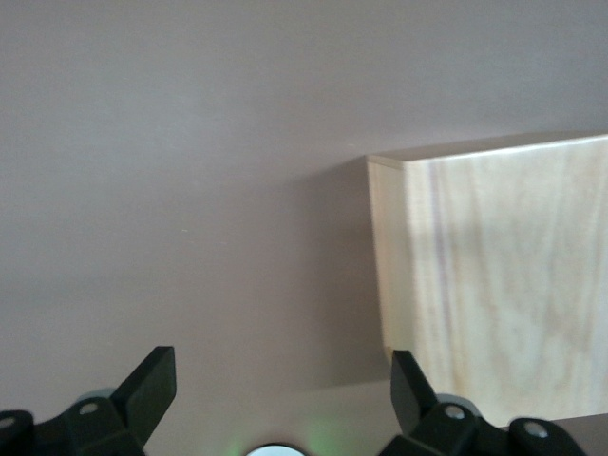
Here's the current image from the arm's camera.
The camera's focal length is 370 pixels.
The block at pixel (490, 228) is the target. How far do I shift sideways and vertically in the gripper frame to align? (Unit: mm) In the gripper's own frame, pointing the fingers straight at the block at pixel (490, 228) calls for a shift of 209 mm right and 45 mm up.
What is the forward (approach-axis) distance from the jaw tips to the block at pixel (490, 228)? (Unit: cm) Close to 23.9 cm.
